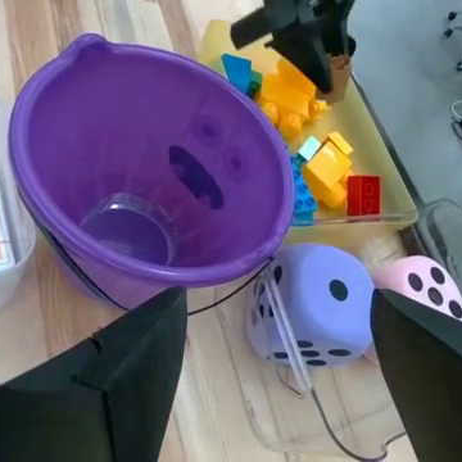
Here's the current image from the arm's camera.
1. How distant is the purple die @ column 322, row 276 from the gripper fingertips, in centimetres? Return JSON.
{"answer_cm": 21.2}
